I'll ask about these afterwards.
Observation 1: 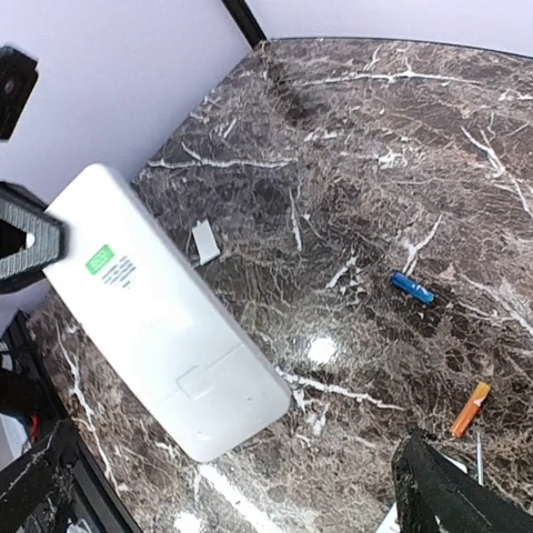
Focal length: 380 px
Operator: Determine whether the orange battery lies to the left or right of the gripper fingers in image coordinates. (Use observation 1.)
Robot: right
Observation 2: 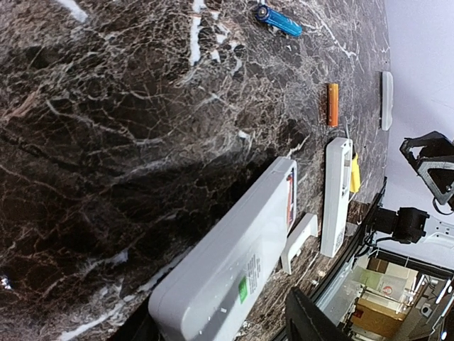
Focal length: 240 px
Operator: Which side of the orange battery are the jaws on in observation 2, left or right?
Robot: left
